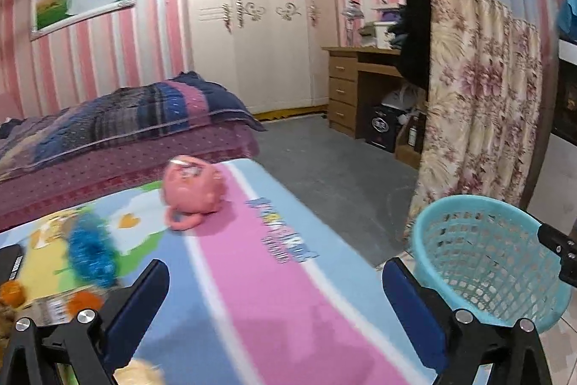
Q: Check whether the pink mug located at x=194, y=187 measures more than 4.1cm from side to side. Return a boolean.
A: True
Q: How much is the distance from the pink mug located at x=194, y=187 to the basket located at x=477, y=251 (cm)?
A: 45.7cm.
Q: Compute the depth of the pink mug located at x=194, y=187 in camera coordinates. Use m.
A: 0.324m.
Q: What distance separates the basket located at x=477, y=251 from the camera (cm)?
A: 33.5cm.
